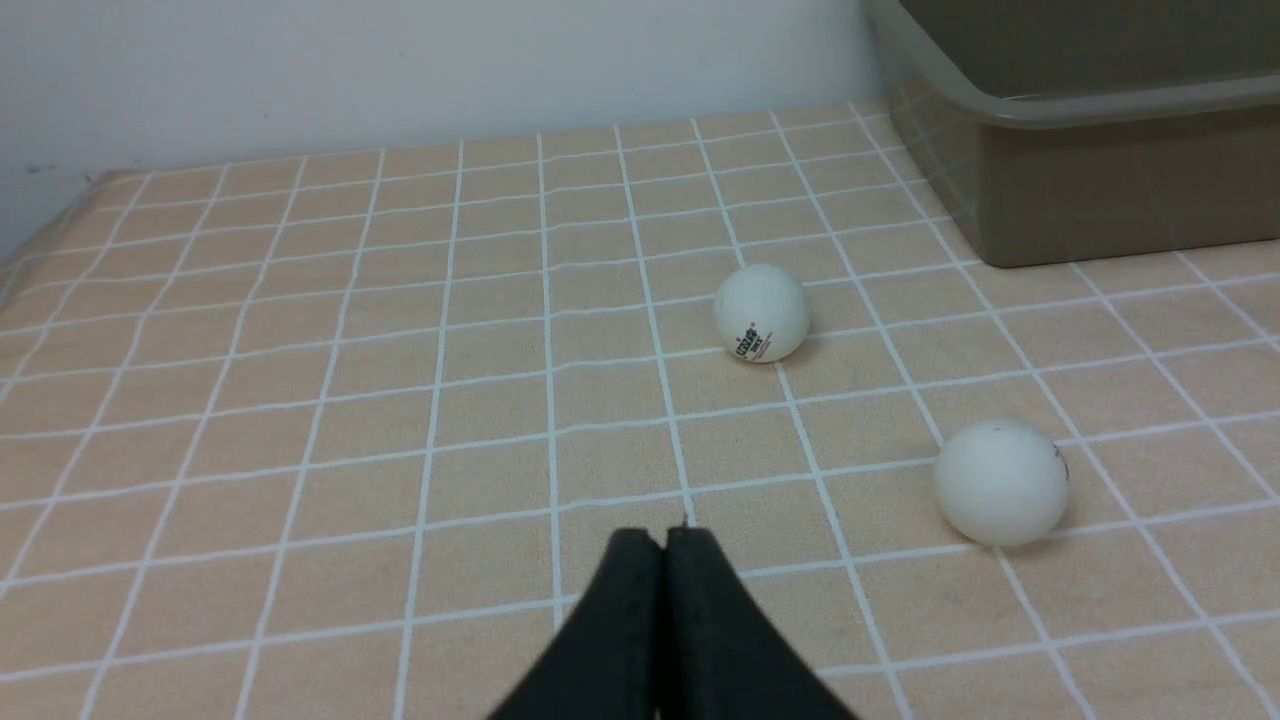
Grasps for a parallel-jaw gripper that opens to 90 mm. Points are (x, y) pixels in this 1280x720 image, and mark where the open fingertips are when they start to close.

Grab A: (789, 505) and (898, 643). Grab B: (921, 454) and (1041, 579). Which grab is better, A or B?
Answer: B

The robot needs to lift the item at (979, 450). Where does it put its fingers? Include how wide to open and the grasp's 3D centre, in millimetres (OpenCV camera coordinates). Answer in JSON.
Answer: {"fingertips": [[896, 480], [1098, 535]], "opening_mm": 63, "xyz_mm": [114, 45, 297]}

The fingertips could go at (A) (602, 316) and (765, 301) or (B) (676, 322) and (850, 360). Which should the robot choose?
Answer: B

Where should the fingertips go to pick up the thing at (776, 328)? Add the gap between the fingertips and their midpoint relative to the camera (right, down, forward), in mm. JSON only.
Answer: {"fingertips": [[700, 341], [823, 334]], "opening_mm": 51, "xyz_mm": [49, -14, 376]}

